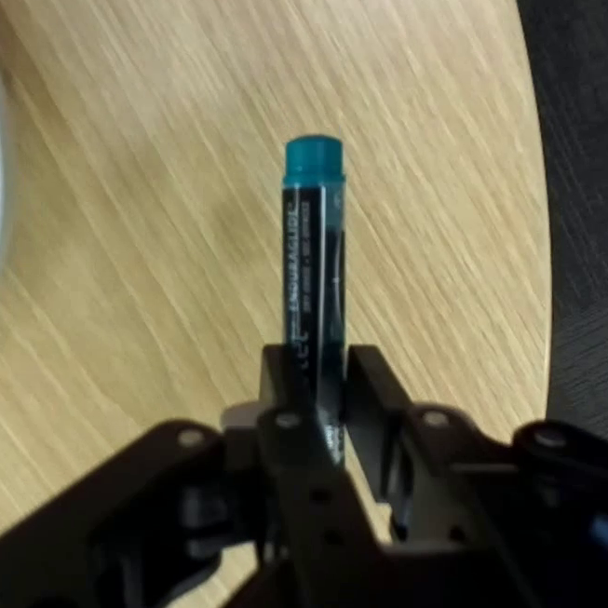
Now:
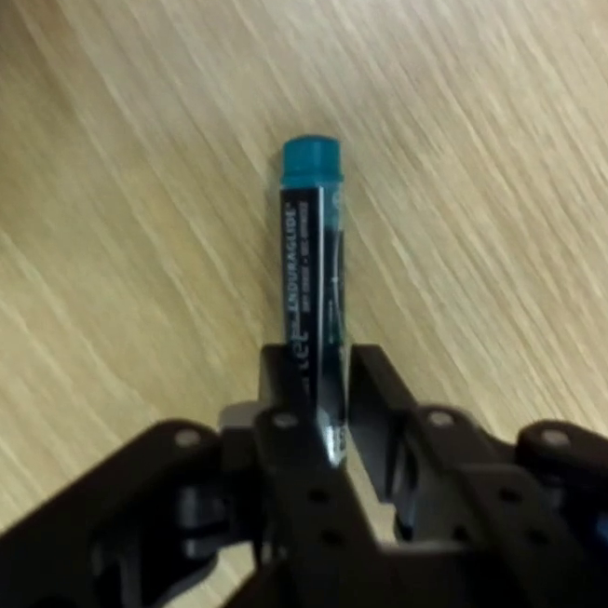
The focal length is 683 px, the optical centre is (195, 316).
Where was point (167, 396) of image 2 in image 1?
[142, 411]
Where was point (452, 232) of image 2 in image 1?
[356, 299]
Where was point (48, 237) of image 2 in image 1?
[55, 292]
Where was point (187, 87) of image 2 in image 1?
[161, 187]
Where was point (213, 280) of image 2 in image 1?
[178, 328]
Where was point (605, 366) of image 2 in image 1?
[469, 401]
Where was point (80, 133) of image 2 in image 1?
[81, 217]
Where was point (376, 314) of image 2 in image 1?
hidden
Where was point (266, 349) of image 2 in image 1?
on the gripper
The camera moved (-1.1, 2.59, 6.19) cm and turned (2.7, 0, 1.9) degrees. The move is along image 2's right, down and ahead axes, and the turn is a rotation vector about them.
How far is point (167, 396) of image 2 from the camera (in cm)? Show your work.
In image 1: (142, 411)
Lens distortion: small
Corrected for the turn = (142, 411) rotated by (-2.7, 0, -1.9) degrees = (145, 446)
Shift in y = 446 − 396 = 50 px
Pixels from centre = 446 − 316 = 130 px
Depth = (focal length × move down − pixels from centre × move ahead) ÷ shift = (683 × 2.59 − 130 × 6.19) ÷ 50 = (1768.97 − 804.7) ÷ 50 = 964.27 ÷ 50 = 19.3 cm
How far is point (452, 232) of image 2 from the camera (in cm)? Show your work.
In image 1: (356, 299)
Lens distortion: small
Corrected for the turn = (356, 299) rotated by (-2.7, 0, -1.9) degrees = (356, 326)
Shift in x = 356 − 452 = -96 px
Pixels from centre = 356 − 195 = 161 px
Depth = (focal length × move right − pixels from centre × move ahead) ÷ shift = (683 × (-1.1) − 161 × 6.19) ÷ (-96) = (-751.3 − 996.59) ÷ (-96) = -1747.89 ÷ (-96) = 18.2 cm
